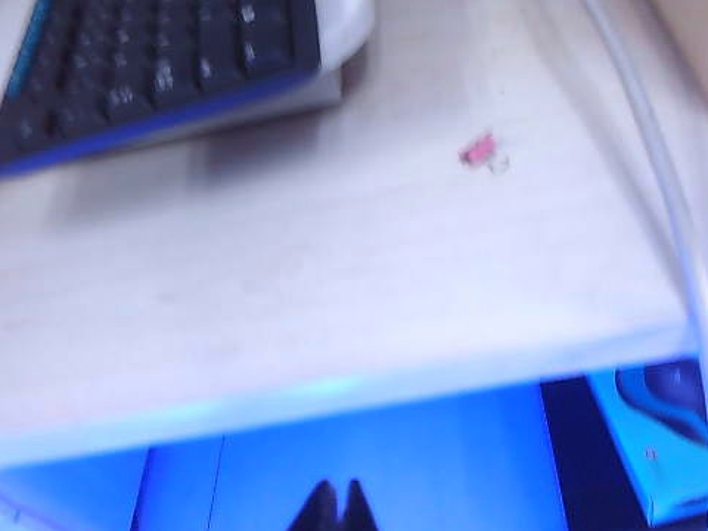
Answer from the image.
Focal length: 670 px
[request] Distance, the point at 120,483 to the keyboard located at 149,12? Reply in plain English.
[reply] I'd say 33.9 in.
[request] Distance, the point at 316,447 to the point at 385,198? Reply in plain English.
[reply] I'd say 32.1 in.
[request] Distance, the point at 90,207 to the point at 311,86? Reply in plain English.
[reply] I'd say 5.1 in.
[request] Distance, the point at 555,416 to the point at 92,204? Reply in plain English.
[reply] I'd say 14.7 in.
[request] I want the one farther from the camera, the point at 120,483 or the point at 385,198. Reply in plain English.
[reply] Probably the point at 120,483.
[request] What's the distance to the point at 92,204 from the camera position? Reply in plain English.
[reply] That's 14.1 in.
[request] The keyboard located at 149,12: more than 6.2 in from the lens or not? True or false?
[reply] true
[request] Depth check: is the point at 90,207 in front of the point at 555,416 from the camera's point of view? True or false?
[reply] true
